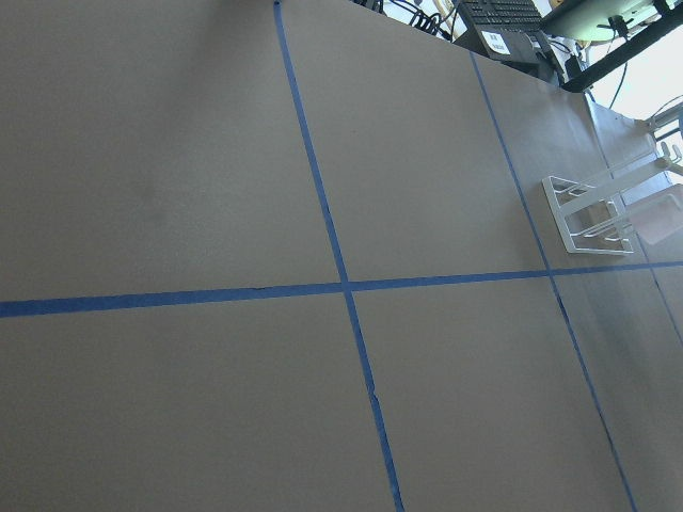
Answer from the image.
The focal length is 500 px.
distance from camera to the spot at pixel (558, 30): 105 cm
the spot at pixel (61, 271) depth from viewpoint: 33 cm
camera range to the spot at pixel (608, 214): 96 cm
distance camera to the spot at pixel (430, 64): 74 cm
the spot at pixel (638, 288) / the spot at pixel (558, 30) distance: 56 cm
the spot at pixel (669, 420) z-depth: 80 cm
